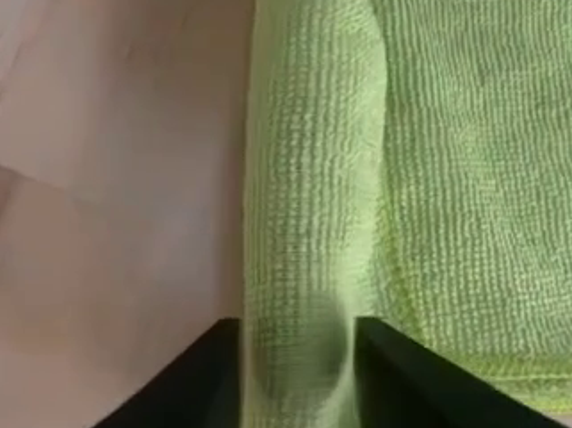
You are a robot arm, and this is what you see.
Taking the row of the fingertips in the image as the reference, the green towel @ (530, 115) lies above it.
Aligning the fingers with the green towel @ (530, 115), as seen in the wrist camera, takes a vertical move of 35 mm up.
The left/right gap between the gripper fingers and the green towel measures 64 mm to the right.
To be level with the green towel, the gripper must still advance 54 mm.
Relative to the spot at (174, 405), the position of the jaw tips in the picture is higher.
